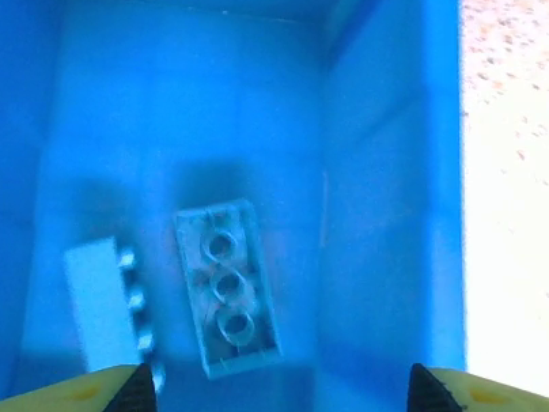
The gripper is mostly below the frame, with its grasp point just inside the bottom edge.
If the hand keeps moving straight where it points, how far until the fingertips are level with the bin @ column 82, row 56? I'd say 17.6 cm.
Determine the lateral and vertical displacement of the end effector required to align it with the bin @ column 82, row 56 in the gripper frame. You'd move 9.3 cm left and 2.1 cm up.
